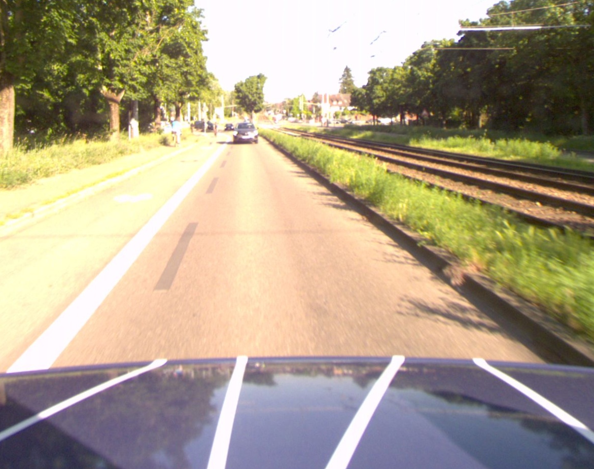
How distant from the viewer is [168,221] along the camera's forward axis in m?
7.90

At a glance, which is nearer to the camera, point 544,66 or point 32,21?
point 32,21

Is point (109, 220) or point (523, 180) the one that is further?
point (523, 180)

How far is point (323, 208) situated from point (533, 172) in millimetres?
9233

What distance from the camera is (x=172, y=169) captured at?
54.2 ft

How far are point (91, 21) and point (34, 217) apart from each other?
29.3 feet

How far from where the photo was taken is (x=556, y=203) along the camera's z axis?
10.1m

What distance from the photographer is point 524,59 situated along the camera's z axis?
3252 cm

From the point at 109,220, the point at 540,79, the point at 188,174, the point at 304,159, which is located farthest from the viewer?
the point at 540,79

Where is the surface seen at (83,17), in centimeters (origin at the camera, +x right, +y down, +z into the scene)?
(-688, -682, 1305)

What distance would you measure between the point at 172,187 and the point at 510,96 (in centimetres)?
3793

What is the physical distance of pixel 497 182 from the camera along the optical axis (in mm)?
13268

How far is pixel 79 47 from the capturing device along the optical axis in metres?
13.1

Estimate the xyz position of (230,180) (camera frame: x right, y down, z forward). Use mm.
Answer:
(-1967, -1515, 13001)

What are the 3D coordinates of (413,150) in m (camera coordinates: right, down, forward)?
(5.97, -4.46, 24.84)

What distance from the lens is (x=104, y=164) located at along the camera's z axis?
15.7 m

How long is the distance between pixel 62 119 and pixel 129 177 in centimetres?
1766

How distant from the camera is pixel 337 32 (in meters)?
24.0

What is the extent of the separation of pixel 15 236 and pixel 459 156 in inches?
743

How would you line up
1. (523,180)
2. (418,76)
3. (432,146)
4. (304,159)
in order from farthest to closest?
(418,76), (432,146), (304,159), (523,180)

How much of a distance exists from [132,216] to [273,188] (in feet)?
13.0

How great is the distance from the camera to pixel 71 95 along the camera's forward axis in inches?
1067

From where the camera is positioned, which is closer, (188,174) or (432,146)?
(188,174)
